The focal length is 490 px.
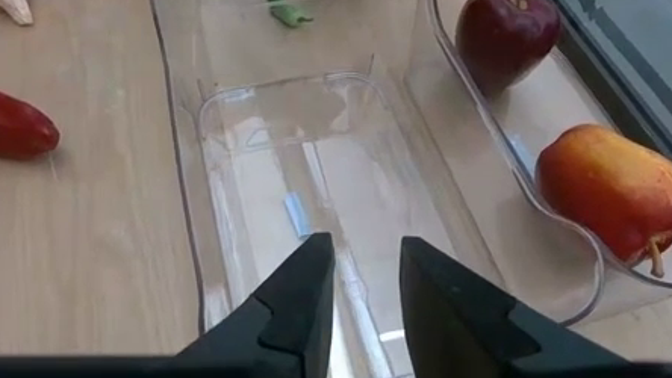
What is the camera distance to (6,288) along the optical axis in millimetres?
284

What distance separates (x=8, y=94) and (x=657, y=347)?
0.47m

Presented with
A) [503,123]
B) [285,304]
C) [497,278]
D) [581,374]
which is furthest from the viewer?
[503,123]

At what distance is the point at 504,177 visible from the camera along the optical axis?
0.36 metres

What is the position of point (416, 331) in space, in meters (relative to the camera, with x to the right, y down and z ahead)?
(0.015, 0.027, 0.094)

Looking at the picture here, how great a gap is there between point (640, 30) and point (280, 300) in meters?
0.49

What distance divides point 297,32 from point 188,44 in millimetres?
92

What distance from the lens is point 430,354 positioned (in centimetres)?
8.7

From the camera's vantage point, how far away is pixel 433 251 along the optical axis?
3.83 inches

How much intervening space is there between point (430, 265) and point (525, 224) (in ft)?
0.90

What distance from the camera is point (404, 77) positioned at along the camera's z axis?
40.1 cm

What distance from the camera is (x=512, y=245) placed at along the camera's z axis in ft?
1.09

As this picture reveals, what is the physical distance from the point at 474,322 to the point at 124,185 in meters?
0.30

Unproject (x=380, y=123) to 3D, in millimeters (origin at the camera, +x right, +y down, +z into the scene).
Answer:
(34, -50, 375)

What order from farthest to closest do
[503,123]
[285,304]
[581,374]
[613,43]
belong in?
[613,43]
[503,123]
[285,304]
[581,374]

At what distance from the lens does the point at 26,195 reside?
315mm

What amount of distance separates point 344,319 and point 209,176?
0.436ft

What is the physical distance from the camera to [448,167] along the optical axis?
0.36 metres

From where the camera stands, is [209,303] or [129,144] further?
[129,144]

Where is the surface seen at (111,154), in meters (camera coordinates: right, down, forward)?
(-0.157, -0.024, 0.337)

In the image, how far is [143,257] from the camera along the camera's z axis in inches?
11.90

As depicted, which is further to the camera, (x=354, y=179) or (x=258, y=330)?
(x=354, y=179)

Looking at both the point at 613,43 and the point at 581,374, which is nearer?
the point at 581,374
